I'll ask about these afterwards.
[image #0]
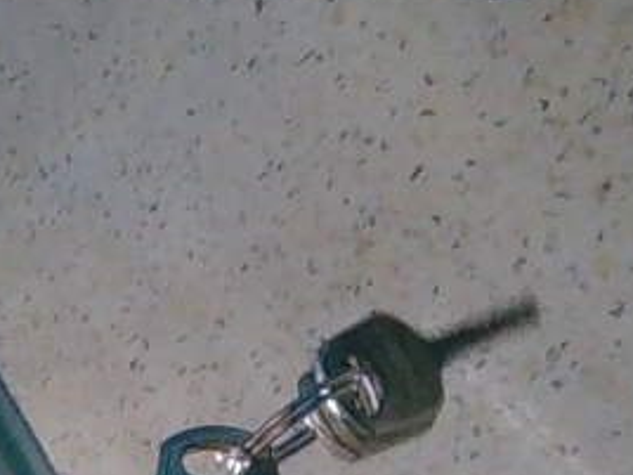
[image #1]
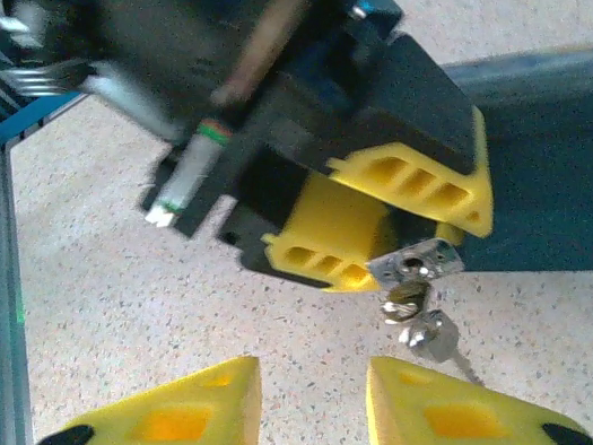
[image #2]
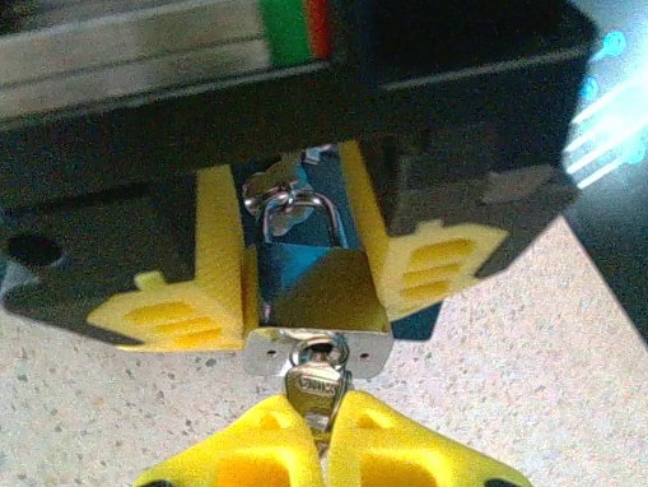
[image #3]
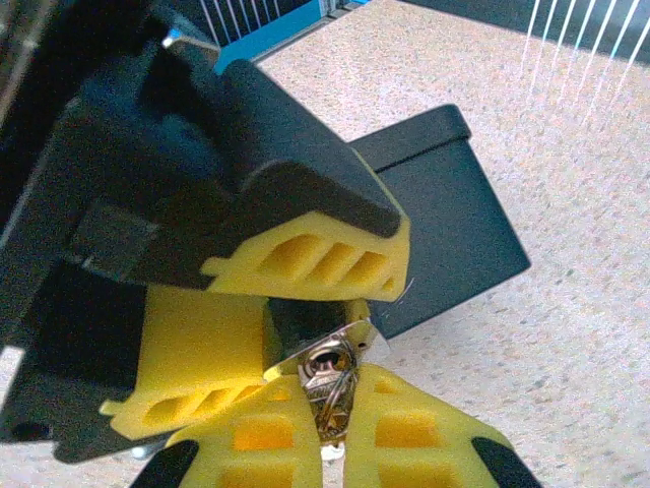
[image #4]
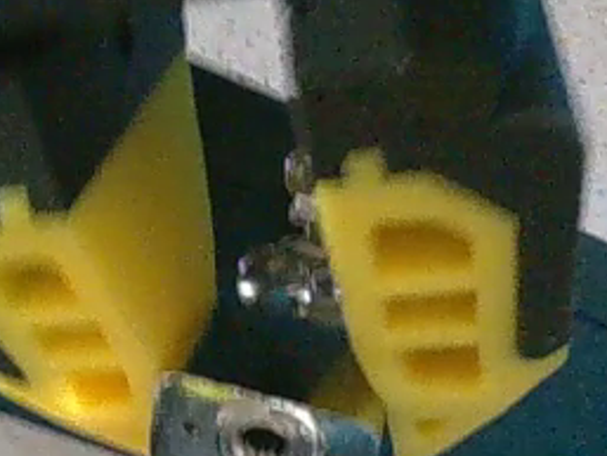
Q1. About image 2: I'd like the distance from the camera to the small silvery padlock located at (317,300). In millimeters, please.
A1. Its depth is about 101 mm.

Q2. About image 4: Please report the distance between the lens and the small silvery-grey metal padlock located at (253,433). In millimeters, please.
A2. Somewhere near 122 mm.

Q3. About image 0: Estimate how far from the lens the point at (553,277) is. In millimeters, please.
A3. The depth is 209 mm.

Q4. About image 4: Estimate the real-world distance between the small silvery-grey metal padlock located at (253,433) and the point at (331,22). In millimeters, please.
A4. ~62 mm

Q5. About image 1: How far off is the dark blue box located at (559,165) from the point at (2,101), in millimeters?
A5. It's about 680 mm.

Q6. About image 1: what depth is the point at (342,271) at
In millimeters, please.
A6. It's roughly 159 mm from the lens.

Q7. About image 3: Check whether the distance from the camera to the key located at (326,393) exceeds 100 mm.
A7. No

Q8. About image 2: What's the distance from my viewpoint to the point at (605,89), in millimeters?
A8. Its depth is about 464 mm.

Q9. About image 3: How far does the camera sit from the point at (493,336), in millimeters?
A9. It's roughly 248 mm from the lens.

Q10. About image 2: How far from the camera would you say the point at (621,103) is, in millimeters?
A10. Its depth is about 455 mm.

